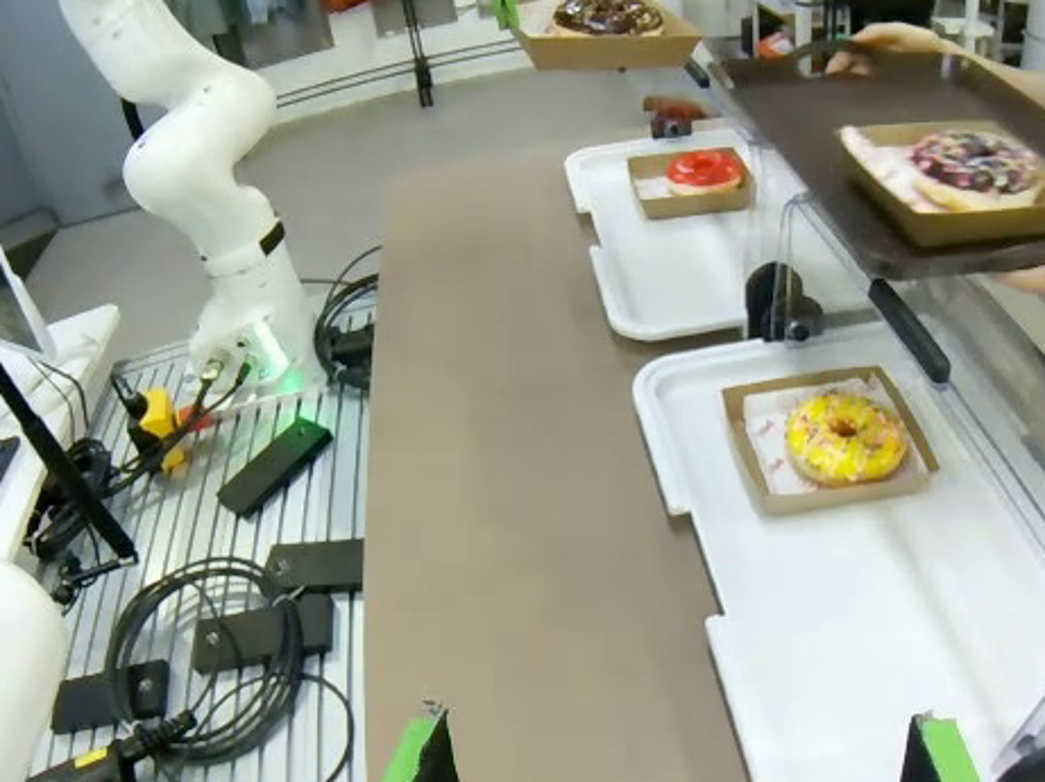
Query: Real size question: the cardboard tray seen at x=903, y=481 or the yellow donut, which is bigger?
Result: The cardboard tray
Query: Considering the location of the yellow donut seen at x=844, y=440, what displacement along the camera's left/right, up/down and forward/back would the cardboard tray seen at x=903, y=481 need to reach it?
Result: Left: 4.1 centimetres, up: 3.2 centimetres, forward: 2.1 centimetres
